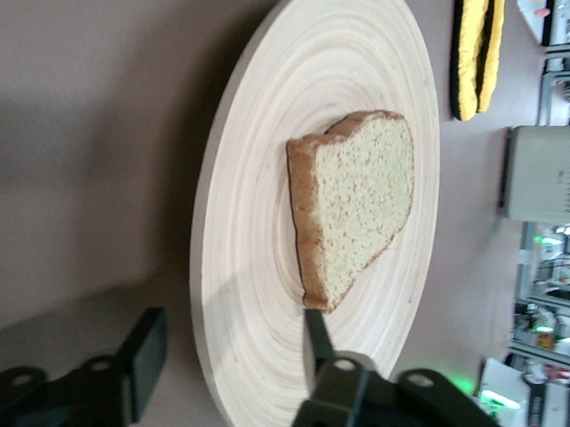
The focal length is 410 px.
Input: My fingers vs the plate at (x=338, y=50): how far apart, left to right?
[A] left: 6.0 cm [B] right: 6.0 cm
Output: B
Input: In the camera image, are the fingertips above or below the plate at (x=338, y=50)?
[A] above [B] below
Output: B
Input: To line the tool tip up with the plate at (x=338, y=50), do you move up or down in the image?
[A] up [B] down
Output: A
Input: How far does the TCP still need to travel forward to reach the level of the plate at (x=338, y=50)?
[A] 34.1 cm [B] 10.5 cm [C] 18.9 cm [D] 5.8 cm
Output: B
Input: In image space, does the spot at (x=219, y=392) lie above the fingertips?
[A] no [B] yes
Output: A
